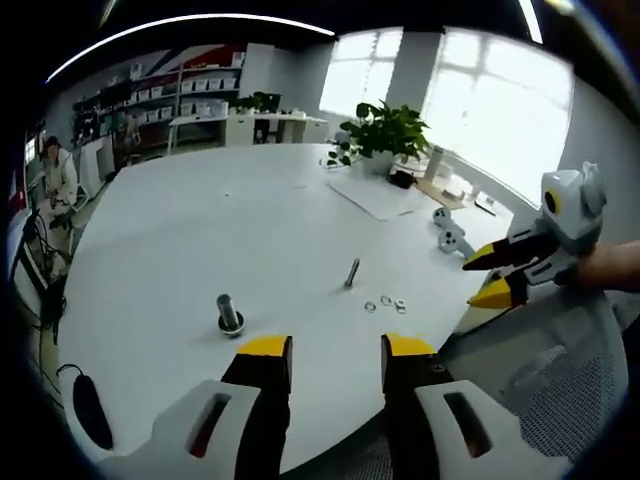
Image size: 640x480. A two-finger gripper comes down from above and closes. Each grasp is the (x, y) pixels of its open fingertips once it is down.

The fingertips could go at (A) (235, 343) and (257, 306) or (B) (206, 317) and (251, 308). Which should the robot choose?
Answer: B

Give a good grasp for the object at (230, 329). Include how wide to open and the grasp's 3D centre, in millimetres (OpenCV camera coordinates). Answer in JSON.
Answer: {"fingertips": [[214, 319], [243, 311]], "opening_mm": 41, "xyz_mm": [-129, 89, 228]}

